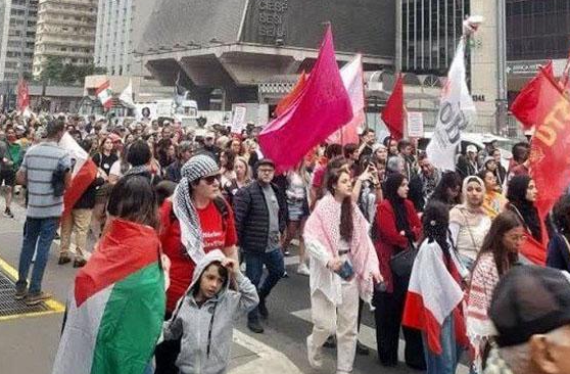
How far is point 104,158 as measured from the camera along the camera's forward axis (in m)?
9.57

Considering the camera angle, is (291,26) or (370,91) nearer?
(370,91)

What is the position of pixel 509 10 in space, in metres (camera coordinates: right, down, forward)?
(18.63, -14.63, 49.10)

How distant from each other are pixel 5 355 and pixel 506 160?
1373cm

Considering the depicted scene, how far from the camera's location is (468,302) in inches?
152

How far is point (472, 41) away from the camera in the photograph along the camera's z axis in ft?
144

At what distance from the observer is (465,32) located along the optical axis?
16.1 metres

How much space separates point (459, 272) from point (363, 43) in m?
61.0

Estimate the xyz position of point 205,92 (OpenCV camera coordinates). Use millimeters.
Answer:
(-9196, -10969, 68511)

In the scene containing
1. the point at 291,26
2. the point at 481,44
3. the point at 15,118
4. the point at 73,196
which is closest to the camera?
the point at 73,196

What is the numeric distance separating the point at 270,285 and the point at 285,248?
3.32 meters

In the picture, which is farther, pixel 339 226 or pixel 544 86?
pixel 544 86

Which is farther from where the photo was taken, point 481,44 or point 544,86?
point 481,44

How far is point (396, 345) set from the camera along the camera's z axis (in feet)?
17.4

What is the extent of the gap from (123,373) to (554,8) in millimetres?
50556

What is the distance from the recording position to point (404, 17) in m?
64.2

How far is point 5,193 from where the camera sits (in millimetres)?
13683

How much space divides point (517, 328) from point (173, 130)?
51.1 ft

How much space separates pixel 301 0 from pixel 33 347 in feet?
188

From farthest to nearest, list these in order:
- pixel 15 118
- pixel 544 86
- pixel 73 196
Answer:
pixel 15 118, pixel 73 196, pixel 544 86

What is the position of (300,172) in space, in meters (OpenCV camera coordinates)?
(0.24, -0.23, 9.06)

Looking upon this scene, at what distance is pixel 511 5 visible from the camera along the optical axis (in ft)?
160

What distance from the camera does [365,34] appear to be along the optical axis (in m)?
62.5
